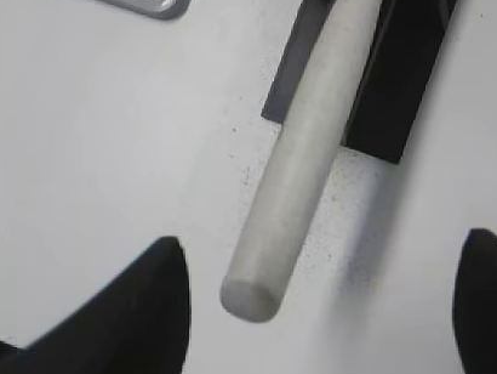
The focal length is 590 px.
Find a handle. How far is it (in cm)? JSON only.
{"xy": [298, 166], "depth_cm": 17.0}
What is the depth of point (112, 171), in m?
0.322
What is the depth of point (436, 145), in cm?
31.7
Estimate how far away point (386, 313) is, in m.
0.313
